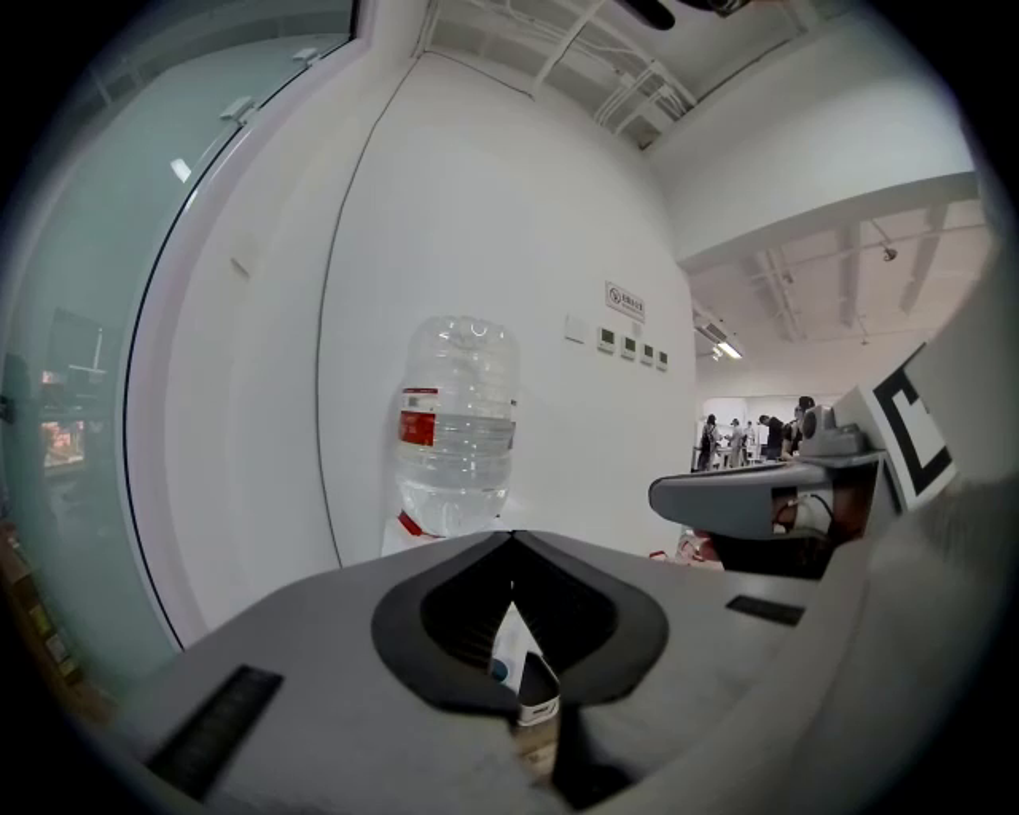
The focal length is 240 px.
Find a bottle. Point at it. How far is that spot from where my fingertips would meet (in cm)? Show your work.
Where the fingertips would meet: pixel (528, 519), depth ≈ 11.0 cm
Bottle: pixel (456, 424), depth ≈ 42.3 cm
Ahead = object depth - fingertip depth = 42.3 - 11.0 = 31.3 cm
Right of the fingertips ≈ -10.7 cm
Down from the fingertips ≈ -2.6 cm
Straight-line distance = √(ahead² + right² + down²) = √(31.3² + (-10.7)² + (-2.6)²) = 33.2 cm
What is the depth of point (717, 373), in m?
4.72
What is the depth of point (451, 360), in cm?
43.7
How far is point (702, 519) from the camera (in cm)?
11.3
